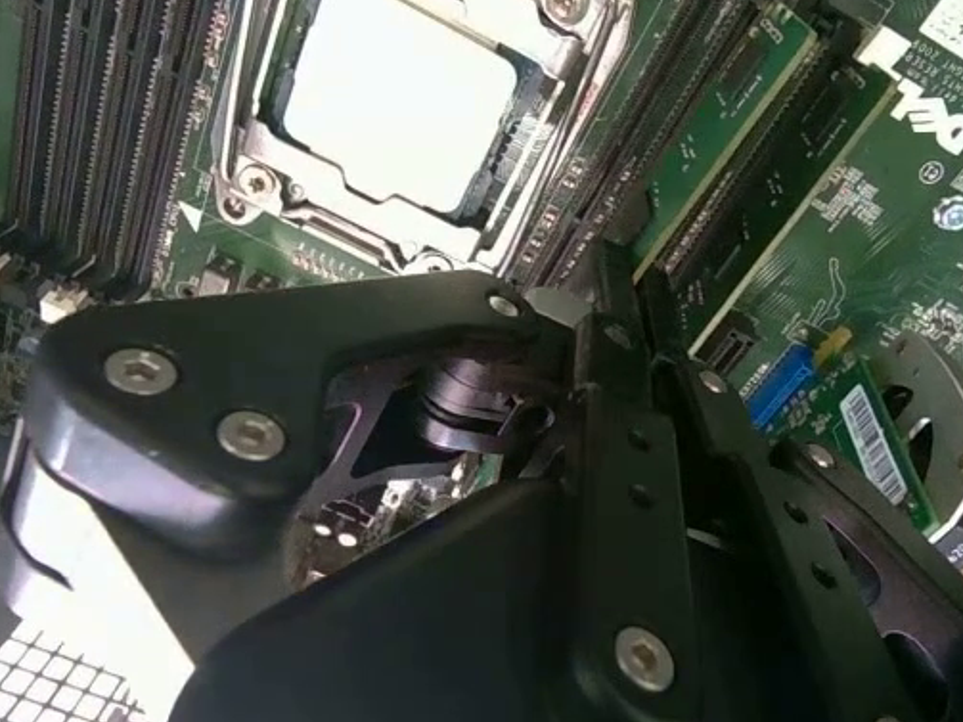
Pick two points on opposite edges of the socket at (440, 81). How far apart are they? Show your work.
Real size ≈ 7.1 cm
Opposite edges: (262, 37), (587, 118)
Size in pixels = sqrt((587 - 262)^2 + (118 - 37)^2) = 335 px
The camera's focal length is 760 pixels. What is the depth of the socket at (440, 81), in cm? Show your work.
Depth = focal length * real size / size in pixels = 760 * 7.1 / 335 = 16.1 cm
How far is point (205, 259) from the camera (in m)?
0.196
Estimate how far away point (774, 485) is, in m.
0.100
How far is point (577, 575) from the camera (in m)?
0.071
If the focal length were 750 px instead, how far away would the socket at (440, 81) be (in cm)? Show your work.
Depth = focal length * real size / size in pixels = 750 * 7.1 / 335 = 15.9 cm
